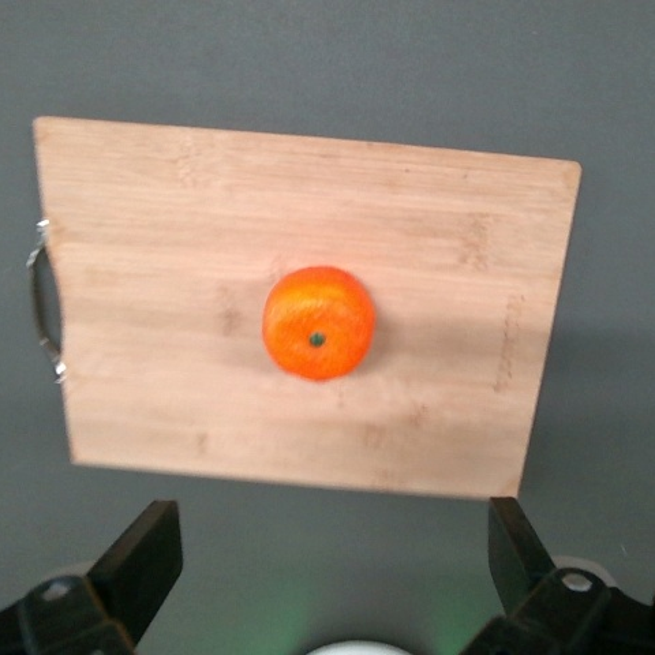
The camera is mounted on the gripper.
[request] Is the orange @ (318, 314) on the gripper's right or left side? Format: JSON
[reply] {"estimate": "left"}
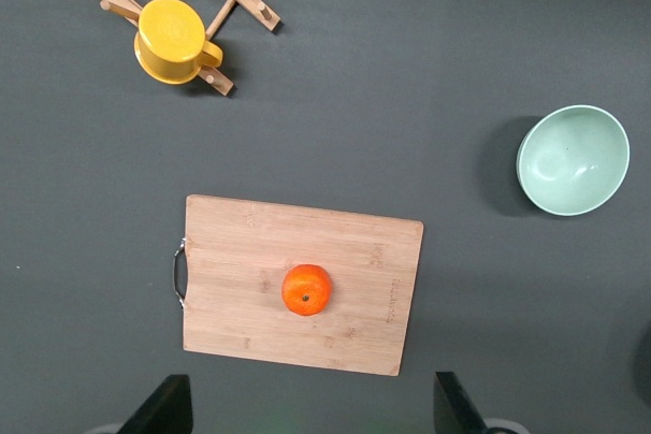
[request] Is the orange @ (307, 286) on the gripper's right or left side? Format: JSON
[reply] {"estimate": "left"}
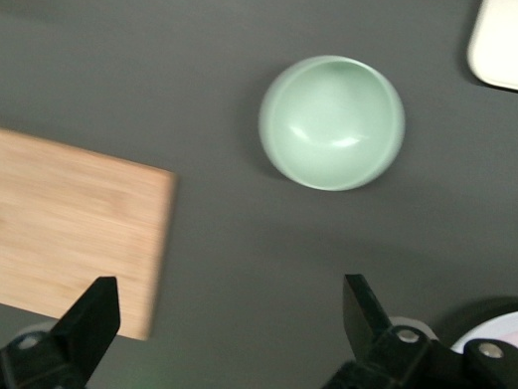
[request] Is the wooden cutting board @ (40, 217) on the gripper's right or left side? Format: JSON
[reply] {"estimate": "left"}
